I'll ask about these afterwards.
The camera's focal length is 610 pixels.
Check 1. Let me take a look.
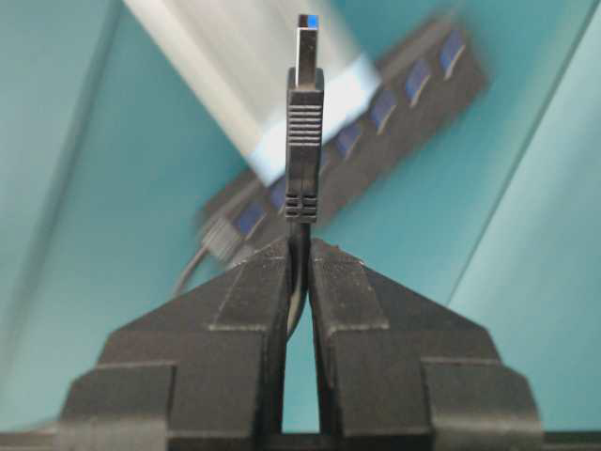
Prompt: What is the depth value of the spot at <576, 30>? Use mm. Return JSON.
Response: {"result_mm": 324}

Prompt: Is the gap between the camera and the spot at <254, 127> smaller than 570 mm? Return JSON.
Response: {"result": true}

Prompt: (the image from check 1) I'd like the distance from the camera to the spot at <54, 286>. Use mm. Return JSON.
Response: {"result_mm": 319}

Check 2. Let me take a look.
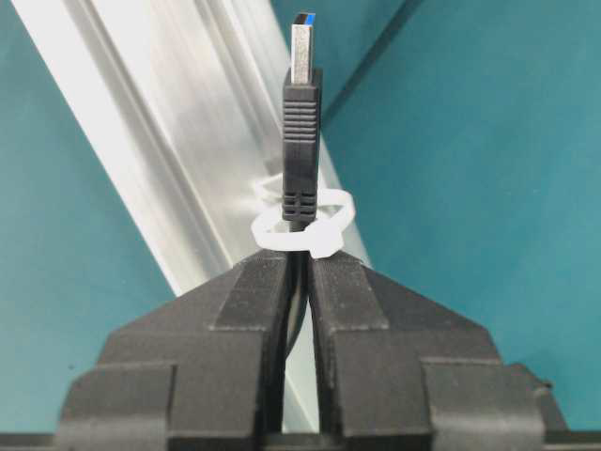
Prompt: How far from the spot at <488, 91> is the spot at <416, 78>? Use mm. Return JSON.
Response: {"result_mm": 29}

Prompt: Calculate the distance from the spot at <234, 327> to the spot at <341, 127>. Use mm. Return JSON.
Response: {"result_mm": 131}

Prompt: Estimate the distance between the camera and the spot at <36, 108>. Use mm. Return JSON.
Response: {"result_mm": 186}

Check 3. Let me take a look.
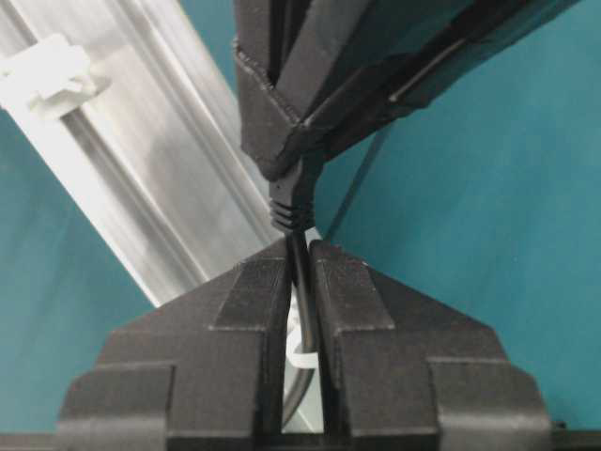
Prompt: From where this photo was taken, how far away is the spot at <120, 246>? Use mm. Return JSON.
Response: {"result_mm": 209}

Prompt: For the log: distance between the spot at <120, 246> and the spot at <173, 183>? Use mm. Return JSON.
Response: {"result_mm": 28}

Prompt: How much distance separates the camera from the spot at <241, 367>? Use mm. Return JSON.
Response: {"result_mm": 85}

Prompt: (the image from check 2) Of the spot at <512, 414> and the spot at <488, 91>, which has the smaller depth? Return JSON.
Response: {"result": "spot at <512, 414>"}

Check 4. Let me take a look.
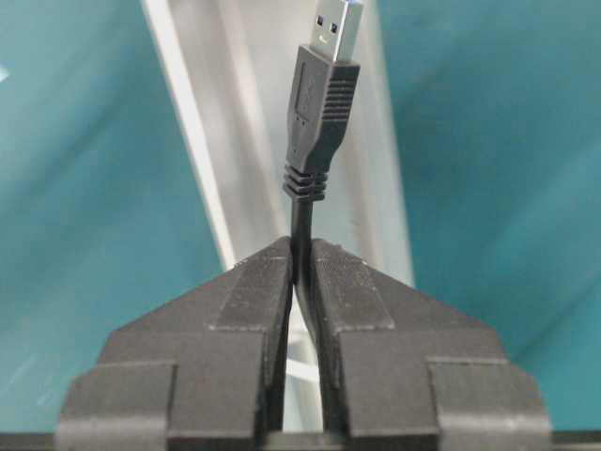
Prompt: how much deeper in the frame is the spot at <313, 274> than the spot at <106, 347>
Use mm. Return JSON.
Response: {"result_mm": 51}

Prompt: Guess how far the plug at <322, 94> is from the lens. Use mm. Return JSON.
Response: {"result_mm": 122}

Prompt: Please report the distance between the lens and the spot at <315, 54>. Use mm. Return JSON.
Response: {"result_mm": 122}

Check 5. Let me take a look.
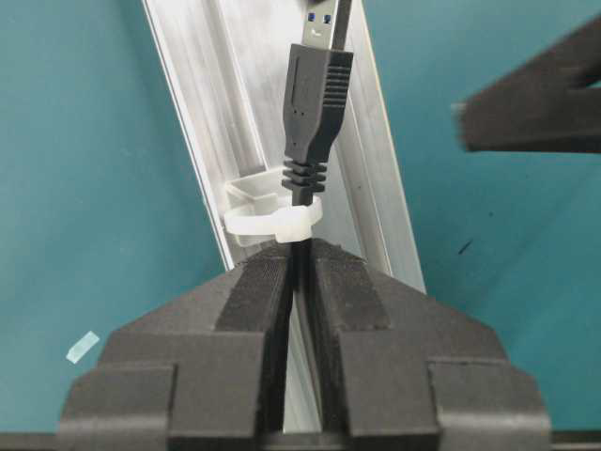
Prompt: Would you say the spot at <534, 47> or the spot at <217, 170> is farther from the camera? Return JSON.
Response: {"result": "spot at <534, 47>"}

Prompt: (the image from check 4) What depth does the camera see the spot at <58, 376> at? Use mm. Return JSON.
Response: {"result_mm": 213}

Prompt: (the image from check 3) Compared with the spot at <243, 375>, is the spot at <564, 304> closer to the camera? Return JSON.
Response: {"result": false}

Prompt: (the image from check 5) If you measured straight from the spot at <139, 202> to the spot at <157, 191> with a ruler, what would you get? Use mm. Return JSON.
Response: {"result_mm": 7}

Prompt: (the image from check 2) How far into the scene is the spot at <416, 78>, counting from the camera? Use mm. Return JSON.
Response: {"result_mm": 213}

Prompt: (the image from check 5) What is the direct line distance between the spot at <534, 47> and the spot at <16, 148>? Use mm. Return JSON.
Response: {"result_mm": 178}

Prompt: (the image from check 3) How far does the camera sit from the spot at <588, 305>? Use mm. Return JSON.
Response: {"result_mm": 298}

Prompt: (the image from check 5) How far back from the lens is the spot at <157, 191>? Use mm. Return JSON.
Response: {"result_mm": 199}

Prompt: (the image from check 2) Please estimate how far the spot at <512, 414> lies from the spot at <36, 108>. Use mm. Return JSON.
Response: {"result_mm": 164}

